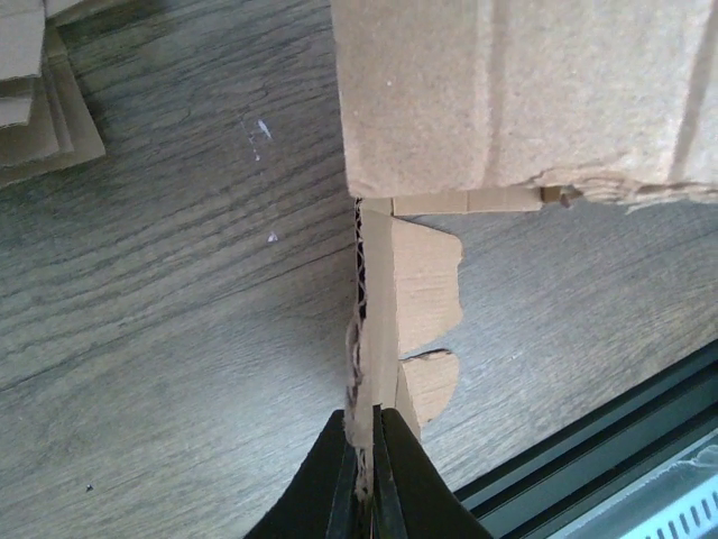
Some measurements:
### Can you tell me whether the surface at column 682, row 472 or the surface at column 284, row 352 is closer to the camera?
surface at column 284, row 352

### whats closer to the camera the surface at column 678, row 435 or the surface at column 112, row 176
surface at column 112, row 176

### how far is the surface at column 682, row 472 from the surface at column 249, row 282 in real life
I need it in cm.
34.7

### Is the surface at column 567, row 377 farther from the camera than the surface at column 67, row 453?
Yep

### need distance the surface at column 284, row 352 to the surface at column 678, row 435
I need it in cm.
30.2

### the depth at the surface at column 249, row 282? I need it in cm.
25.8

